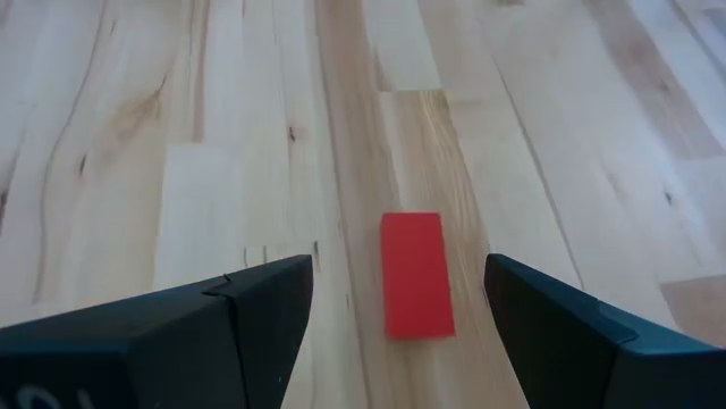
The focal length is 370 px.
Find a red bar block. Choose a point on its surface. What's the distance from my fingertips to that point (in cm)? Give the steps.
Where the fingertips would meet: pixel (400, 272), depth ≈ 11.0 cm
Red bar block: pixel (416, 291), depth ≈ 17.3 cm
Forward = object depth - fingertip depth = 17.3 - 11.0 = 6.3 cm
Right of the fingertips ≈ 1.3 cm
Down from the fingertips ≈ 2.0 cm
Total distance = √(forward² + right² + down²) = √(6.3² + 1.3² + 2.0²) = 6.7 cm
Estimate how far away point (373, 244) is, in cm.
19.6
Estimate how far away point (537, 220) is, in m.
0.209
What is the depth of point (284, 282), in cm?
8.6
